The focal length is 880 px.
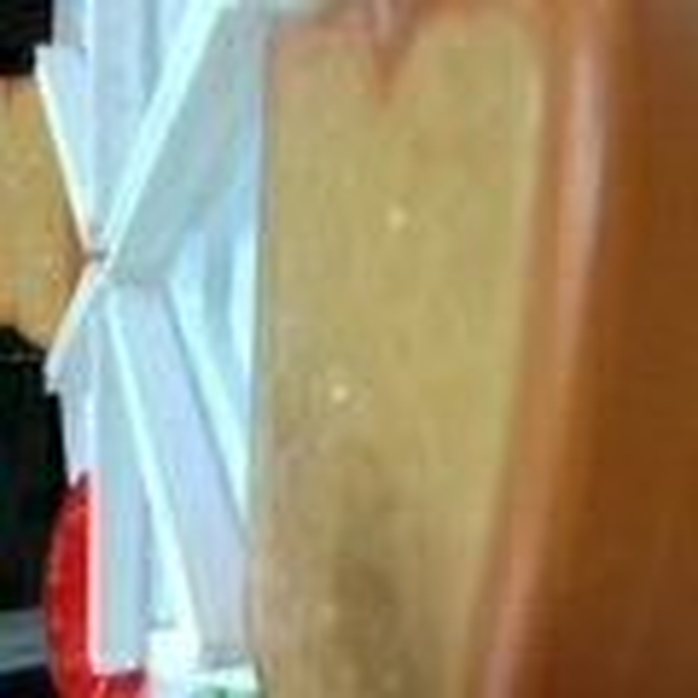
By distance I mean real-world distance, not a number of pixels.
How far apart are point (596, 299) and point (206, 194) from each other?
11.6 cm

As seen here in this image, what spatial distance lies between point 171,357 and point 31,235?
0.452 feet

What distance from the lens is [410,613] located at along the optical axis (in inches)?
2.16

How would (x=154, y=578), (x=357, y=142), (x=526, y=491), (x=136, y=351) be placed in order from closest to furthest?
(x=526, y=491) → (x=357, y=142) → (x=136, y=351) → (x=154, y=578)

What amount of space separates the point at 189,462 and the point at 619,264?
11.5 cm

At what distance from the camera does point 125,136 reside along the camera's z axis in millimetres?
172

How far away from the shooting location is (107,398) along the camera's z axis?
0.18m

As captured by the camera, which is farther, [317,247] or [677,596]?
[317,247]

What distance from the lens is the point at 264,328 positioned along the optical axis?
104 mm

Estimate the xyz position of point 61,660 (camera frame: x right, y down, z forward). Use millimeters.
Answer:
(-92, 82, 259)

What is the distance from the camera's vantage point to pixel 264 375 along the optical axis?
10.3 centimetres

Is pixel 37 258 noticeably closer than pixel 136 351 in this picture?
No

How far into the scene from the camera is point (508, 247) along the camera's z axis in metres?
0.04

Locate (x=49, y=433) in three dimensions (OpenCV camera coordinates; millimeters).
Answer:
(-250, 43, 676)

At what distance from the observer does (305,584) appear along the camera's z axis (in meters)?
0.08

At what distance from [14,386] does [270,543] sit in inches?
24.14

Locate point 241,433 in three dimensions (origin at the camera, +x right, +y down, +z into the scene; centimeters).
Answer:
(-2.3, 1.0, 14.7)

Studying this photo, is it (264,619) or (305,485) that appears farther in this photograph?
(264,619)

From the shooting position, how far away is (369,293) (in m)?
0.06

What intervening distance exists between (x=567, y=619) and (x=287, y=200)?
5.9 centimetres

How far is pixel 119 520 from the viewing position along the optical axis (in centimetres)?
19.1

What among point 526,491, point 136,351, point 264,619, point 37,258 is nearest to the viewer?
point 526,491
